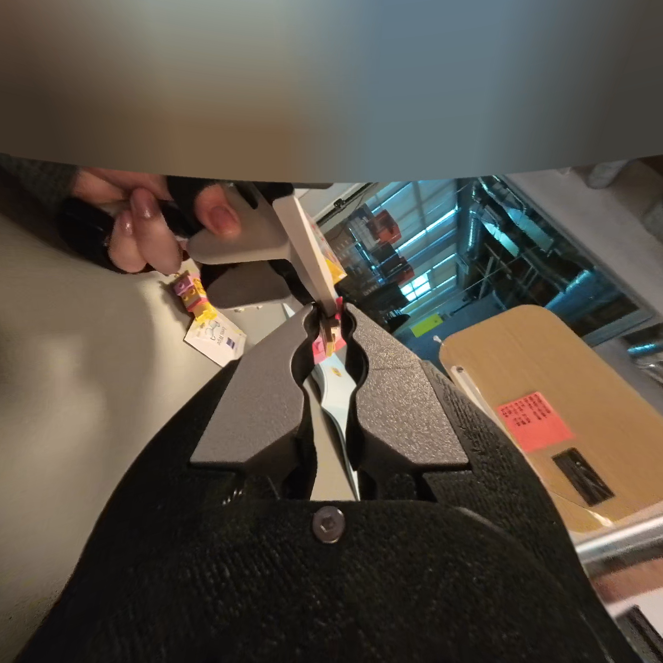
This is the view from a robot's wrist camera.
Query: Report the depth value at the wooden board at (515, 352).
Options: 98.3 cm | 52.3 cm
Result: 52.3 cm
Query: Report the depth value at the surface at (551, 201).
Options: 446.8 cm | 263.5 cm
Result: 263.5 cm
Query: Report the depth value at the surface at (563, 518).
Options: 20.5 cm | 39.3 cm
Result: 39.3 cm
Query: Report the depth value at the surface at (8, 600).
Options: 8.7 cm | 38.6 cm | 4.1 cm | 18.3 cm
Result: 8.7 cm
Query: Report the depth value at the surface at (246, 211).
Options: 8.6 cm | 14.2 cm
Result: 14.2 cm
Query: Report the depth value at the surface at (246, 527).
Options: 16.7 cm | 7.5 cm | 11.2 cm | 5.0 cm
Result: 5.0 cm
